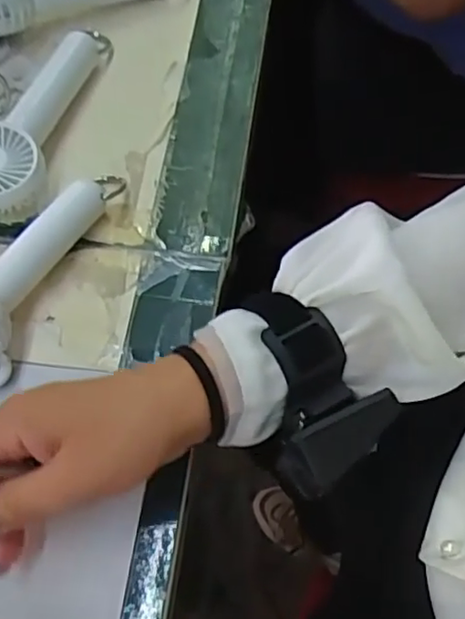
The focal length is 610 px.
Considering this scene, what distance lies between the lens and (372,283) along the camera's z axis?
0.941 ft

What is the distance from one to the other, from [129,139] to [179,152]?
0.111ft

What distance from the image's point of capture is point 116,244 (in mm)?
393

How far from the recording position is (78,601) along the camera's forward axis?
0.30 metres

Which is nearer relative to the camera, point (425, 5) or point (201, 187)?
point (201, 187)

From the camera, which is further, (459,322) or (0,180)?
(0,180)

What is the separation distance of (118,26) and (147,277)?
20.4 centimetres

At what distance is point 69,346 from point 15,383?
37mm

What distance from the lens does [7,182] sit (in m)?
0.38

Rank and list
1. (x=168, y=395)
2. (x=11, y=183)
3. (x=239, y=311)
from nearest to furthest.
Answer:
(x=168, y=395)
(x=239, y=311)
(x=11, y=183)

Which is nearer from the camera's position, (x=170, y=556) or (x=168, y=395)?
(x=168, y=395)

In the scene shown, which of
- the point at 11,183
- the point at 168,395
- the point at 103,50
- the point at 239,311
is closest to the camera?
the point at 168,395

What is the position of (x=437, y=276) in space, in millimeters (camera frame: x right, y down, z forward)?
(107, -16, 316)

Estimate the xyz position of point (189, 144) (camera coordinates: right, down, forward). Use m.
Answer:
(-0.028, -0.108, 0.425)

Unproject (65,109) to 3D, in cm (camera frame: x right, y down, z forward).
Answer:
(-10.9, -12.9, 42.7)

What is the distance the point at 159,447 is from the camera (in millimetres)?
272

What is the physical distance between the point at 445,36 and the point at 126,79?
27.5 cm

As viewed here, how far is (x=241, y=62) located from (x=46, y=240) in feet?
0.64

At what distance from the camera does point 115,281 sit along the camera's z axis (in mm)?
382

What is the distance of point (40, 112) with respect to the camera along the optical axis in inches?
16.25

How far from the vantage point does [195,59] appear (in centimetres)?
45.6

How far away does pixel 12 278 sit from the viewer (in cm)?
35.9

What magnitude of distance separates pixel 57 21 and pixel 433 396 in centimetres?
37.8
